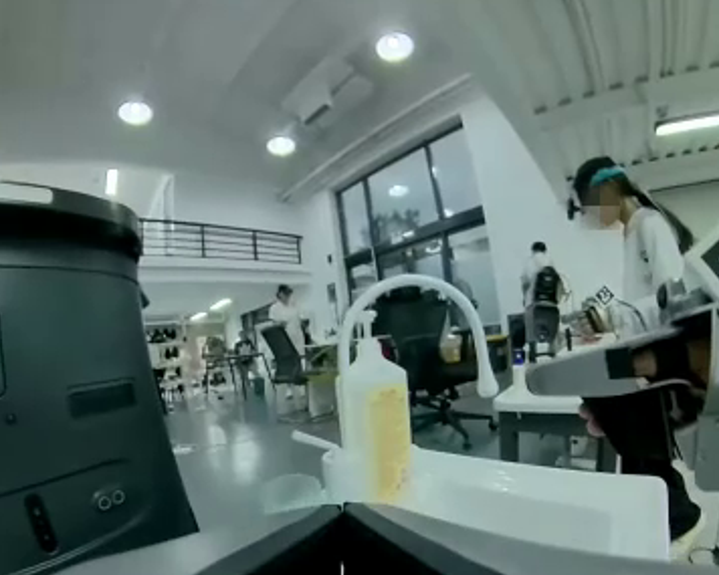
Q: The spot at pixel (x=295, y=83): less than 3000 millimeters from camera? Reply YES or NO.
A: NO
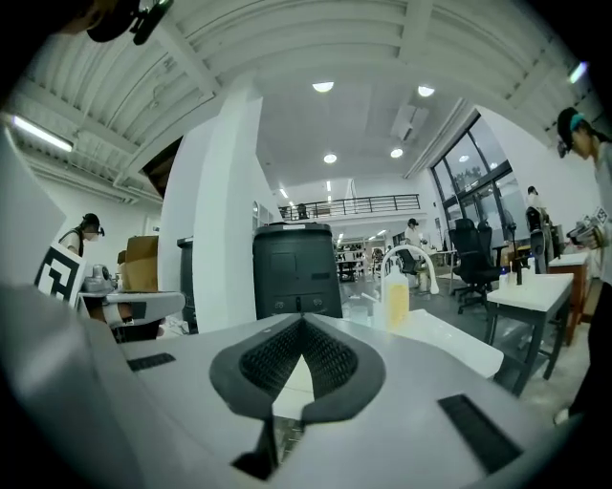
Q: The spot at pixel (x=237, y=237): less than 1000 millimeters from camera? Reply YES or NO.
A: YES
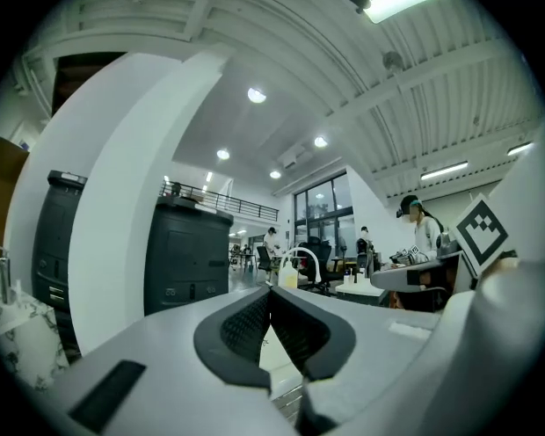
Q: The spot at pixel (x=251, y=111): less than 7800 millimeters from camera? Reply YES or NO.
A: YES
